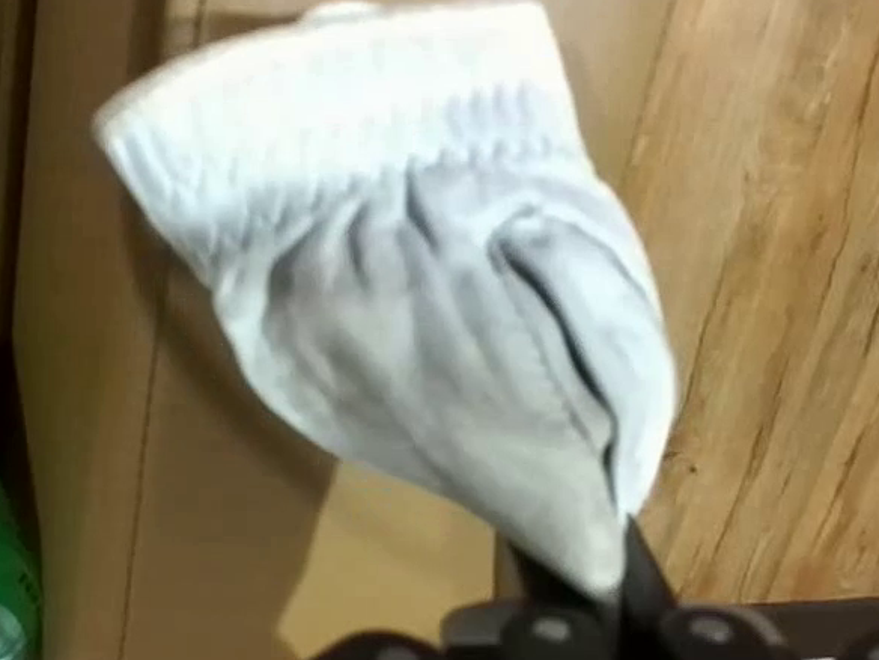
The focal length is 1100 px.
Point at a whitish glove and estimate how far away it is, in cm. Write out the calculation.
Position in the image: (349, 157)
Opposite edges: (251, 385), (631, 227)
Size in the image = √((631 − 251)² + (385 − 227)²) = 412 px
True size ≈ 5.9 cm
Distance = focal length × true size / size in the image = 1100 × 5.9 / 412 = 15.8 cm
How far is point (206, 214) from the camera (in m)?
0.159
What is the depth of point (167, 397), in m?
0.217
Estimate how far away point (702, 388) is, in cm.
121.1
